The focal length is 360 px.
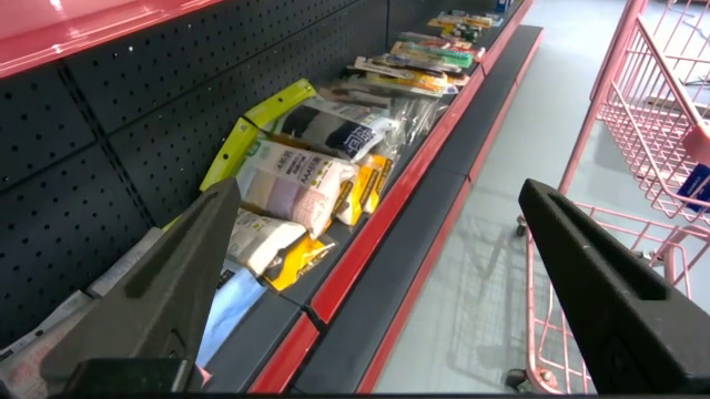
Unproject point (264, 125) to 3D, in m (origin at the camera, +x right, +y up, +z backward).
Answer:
(-0.160, 0.144, -0.650)

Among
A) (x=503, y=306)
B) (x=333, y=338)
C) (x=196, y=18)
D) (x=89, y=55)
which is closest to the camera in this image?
(x=89, y=55)

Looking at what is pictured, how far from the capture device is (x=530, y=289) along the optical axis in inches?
37.60

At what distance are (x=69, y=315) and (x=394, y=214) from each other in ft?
1.58

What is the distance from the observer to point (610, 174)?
4.835 feet

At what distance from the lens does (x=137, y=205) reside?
557 mm

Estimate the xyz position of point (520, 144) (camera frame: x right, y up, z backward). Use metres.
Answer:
(0.739, 0.278, -1.625)

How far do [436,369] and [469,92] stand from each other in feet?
2.38

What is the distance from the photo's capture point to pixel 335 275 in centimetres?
53.4

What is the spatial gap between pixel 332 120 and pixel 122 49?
1.017 ft

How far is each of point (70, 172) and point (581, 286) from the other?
55.9cm

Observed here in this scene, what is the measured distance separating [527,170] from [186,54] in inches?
53.50

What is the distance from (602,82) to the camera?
2.301 feet

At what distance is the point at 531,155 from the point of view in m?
1.57

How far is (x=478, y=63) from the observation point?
1.04 metres

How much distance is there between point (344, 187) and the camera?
0.58 metres

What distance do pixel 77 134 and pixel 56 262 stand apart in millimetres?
165

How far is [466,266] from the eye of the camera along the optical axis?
1158mm

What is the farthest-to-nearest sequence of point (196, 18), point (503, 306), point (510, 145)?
point (510, 145)
point (503, 306)
point (196, 18)

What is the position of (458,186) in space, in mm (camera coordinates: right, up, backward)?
(349, 68, -1227)

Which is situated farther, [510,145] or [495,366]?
[510,145]

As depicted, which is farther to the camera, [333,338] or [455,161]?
[455,161]

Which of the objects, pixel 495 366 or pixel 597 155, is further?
pixel 597 155
